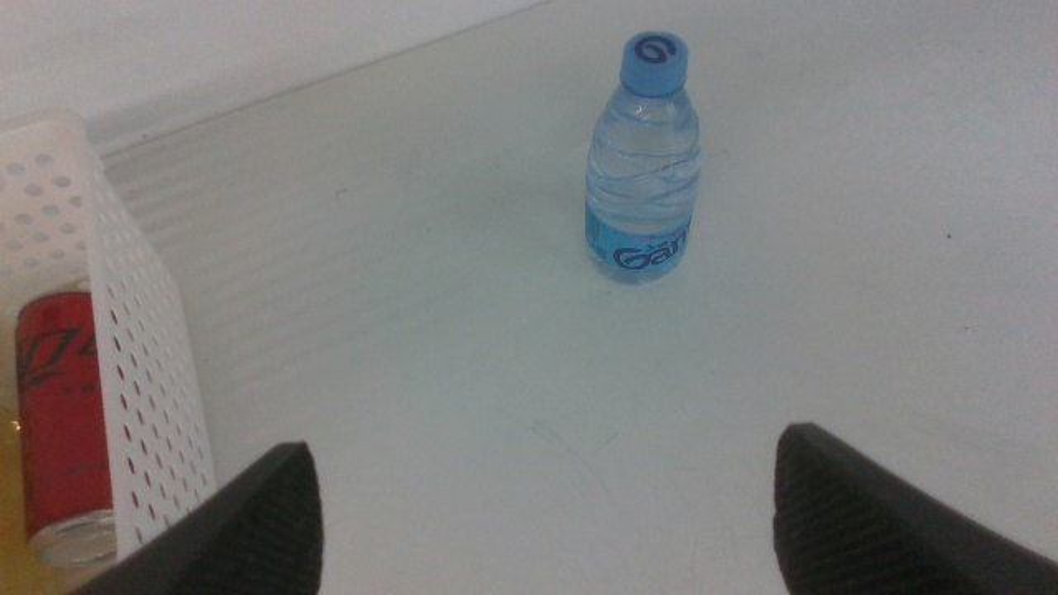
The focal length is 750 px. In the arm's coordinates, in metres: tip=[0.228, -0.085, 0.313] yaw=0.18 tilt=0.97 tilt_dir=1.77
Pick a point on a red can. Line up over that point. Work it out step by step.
Red can: pixel (63, 414)
Where the gripper would land: below the image
Gap right in the image ≈ -0.245 m
Gap up in the image ≈ 0.127 m
Image right, in the arm's axes = (cos(yaw), sin(yaw)) = (cos(0.18), sin(0.18)) = (0.984, 0.179)
Image up, in the arm's axes = (-sin(yaw), cos(yaw)) = (-0.179, 0.984)
Move = gap right · image right + gap up · image up = -0.245 · (0.984, 0.179) + 0.127 · (-0.179, 0.984) = (-0.264, 0.081) m
Goal = tip + move = (0.228, -0.085) + (-0.264, 0.081) = (-0.036, -0.004) m
Length of the move = √((-0.264)² + 0.081²) = 0.276 m
Lined up to begin with (within 0.02 m)? 0.276 ≥ 0.02, so no
